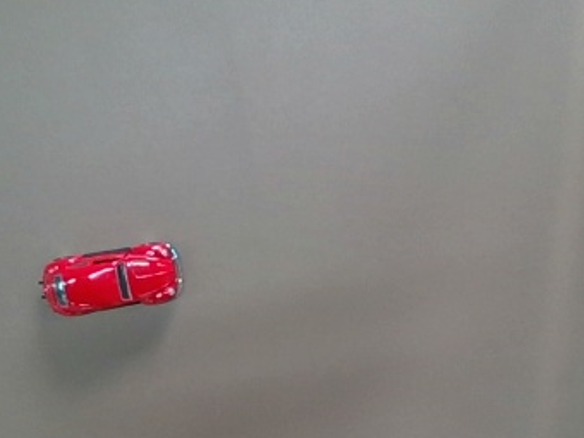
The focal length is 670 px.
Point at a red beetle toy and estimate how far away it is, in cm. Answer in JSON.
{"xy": [110, 279], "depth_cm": 50.6}
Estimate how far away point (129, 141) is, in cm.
53.0
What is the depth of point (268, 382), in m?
0.58
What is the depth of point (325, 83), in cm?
52.5
